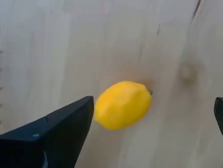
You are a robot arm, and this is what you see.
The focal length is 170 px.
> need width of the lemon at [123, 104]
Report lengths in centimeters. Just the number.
6.4
